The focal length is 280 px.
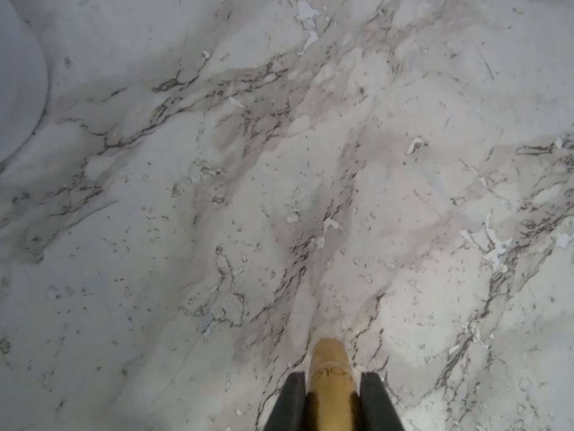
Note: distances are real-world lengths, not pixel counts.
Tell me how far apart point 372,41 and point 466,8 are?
0.058 meters

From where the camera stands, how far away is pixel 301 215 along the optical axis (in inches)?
5.65

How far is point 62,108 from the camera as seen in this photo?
162mm

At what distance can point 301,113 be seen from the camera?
150mm

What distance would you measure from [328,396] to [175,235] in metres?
0.105

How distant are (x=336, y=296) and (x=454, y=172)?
8.8 centimetres

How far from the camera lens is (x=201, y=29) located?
0.525ft

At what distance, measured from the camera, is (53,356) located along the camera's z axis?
14.8 centimetres

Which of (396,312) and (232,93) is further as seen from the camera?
(232,93)

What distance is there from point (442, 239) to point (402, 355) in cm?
6.0

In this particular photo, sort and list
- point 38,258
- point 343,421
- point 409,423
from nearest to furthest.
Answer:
1. point 343,421
2. point 409,423
3. point 38,258

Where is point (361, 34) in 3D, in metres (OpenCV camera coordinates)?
(0.042, -0.093, 0.151)

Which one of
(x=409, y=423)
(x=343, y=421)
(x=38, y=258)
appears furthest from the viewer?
(x=38, y=258)

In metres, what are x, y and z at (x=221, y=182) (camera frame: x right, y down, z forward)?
(-0.032, -0.015, 0.149)

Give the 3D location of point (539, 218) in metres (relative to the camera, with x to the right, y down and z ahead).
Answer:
(0.136, 0.001, 0.131)

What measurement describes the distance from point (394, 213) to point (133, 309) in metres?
0.138

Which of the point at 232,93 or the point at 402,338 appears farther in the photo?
the point at 232,93

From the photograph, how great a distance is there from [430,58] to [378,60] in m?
0.029

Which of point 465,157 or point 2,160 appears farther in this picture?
point 2,160

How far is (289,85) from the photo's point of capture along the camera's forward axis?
0.152m

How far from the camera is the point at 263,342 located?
0.138 meters

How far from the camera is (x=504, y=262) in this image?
13.0 centimetres

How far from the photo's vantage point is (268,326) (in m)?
0.139
